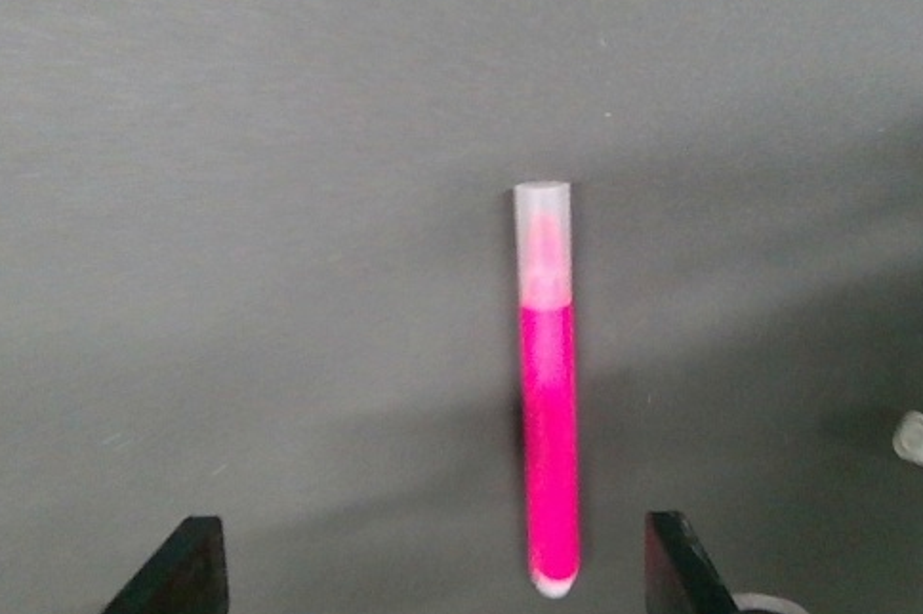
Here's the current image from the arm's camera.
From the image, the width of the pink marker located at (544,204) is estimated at 1.6 centimeters.
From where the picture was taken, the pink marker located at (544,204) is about 21.4 centimeters away.
